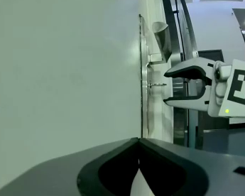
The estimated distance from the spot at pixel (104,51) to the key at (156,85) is 7.9 inches.
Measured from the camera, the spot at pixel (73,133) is 3.5 inches away.
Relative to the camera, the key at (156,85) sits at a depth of 11.3 inches.
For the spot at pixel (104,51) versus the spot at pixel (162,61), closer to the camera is the spot at pixel (104,51).
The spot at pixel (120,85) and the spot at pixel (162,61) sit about 5.6 inches from each other.
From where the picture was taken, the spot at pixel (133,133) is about 7.9 inches away.
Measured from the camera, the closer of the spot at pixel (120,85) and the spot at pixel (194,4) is the spot at pixel (120,85).
